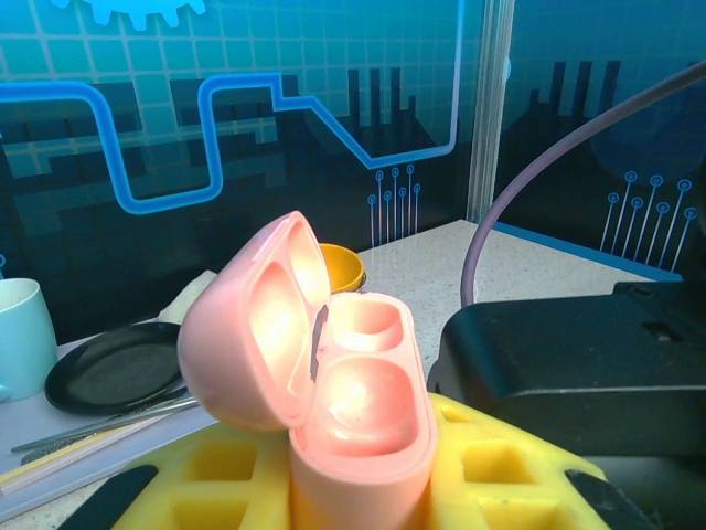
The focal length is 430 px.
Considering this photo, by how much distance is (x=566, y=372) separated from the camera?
0.086 m

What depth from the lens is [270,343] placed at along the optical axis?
6.2 cm

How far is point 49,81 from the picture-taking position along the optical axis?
0.435 m

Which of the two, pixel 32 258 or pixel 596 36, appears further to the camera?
pixel 596 36

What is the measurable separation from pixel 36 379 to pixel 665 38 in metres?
0.896

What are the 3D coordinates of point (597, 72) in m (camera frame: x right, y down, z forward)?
(0.392, -0.308, 0.682)

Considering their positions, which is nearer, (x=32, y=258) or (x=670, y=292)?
(x=670, y=292)

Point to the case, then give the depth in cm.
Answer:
(364, 410), 7.0 cm

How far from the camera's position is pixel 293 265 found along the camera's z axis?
0.091 metres

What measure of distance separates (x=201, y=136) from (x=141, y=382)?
30.4 centimetres

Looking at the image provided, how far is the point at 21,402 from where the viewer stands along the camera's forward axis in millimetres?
420

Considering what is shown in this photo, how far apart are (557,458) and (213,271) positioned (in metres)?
0.592

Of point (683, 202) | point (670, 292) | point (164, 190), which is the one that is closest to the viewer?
point (670, 292)

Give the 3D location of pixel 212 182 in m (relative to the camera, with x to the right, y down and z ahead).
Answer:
(-0.187, -0.108, 0.570)

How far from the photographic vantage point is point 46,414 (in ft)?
1.323

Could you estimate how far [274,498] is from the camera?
2.22 inches

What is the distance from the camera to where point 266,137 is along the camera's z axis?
0.597 meters

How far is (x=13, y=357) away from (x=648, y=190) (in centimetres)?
85.6
